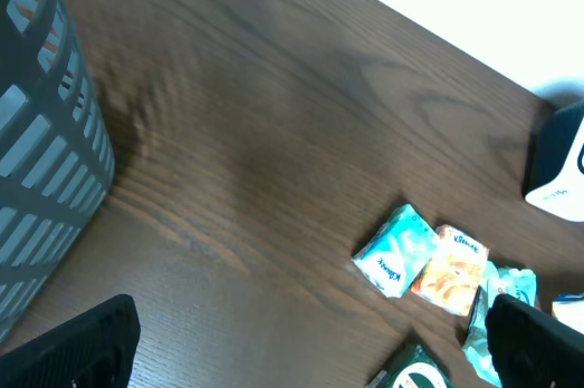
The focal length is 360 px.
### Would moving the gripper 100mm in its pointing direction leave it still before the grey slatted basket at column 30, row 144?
no

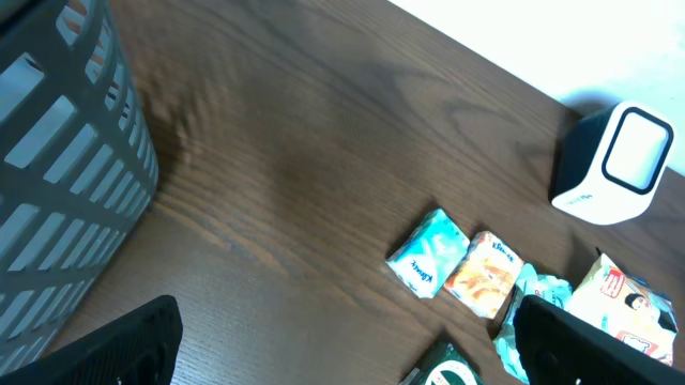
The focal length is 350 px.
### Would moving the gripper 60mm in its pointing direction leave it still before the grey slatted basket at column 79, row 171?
yes

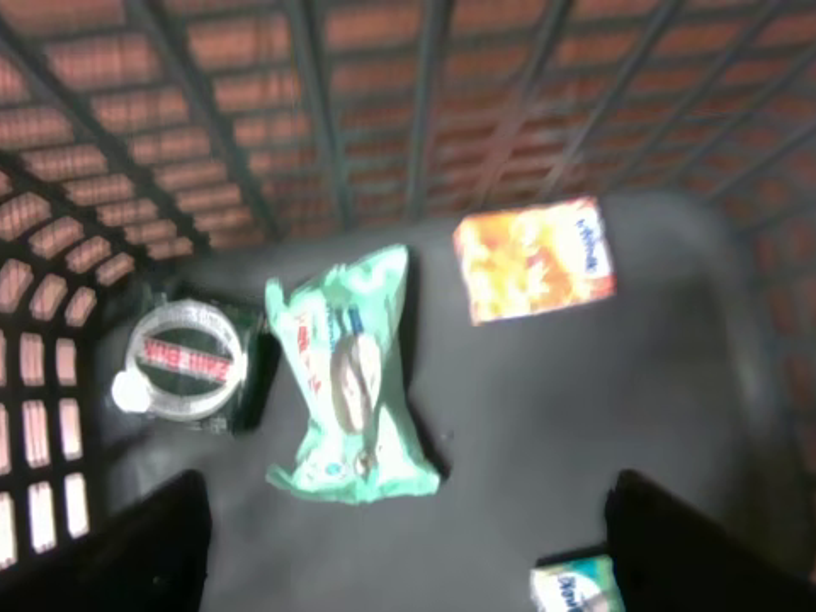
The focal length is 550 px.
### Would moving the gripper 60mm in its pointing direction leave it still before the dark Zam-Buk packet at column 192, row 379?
yes

